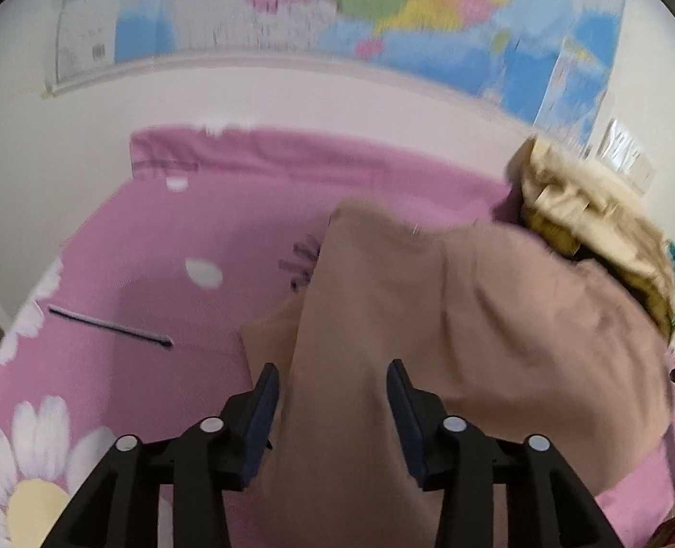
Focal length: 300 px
Input: Taking depth into account, what's the distance between the large beige-pink garment near (450, 329) and the thin black stick near (110, 327), in inches? A rough figure will do. Don't use digits.
Output: eight inches
Input: Report the depth value at the spot at pixel (342, 178). Answer in inches. A rough figure will do. Don't use digits.
Output: fifteen inches
Input: Is distance camera to the spot at pixel (470, 453) smaller than 5.2 inches? True or false?
Output: true
Input: Could you estimate how far the large beige-pink garment near (450, 329) is from the camera, in inches? A rough figure will do. Don't use digits.
Output: six inches
Input: So how far away from us is the pink flowered bedsheet near (138, 263) in this picture, in inches? A rough figure will do. Don't use digits.
Output: eight inches
Input: Is the spot at pixel (81, 327) nearer the camera than the spot at pixel (235, 484) is? True or false?
Output: false
